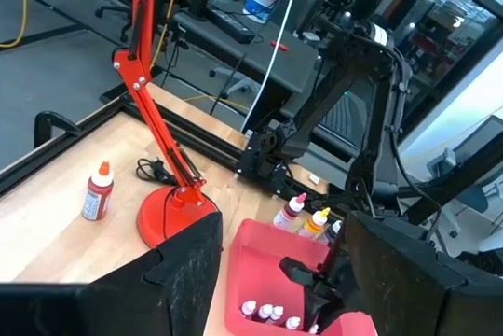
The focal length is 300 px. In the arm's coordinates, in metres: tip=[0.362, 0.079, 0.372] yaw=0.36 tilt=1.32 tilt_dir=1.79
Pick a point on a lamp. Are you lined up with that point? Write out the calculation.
Lamp: pixel (165, 202)
Going straight down, the gripper lands: below the image
Error right in the image ~ -0.025 m
Error up in the image ~ 0.302 m
Image right, in the arm's axes = (cos(yaw), sin(yaw)) = (cos(0.36), sin(0.36)) = (0.936, 0.352)
Image up, in the arm's axes = (-sin(yaw), cos(yaw)) = (-0.352, 0.936)
Move = error right * image right + error up * image up = -0.025 * (0.936, 0.352) + 0.302 * (-0.352, 0.936) = (-0.130, 0.274) m
Goal = tip + move = (0.362, 0.079) + (-0.130, 0.274) = (0.232, 0.353) m
Distance to move = sqrt((-0.130)**2 + 0.274**2) = 0.303 m
Lined up (within 0.02 m)? 0.303 >= 0.02, so no
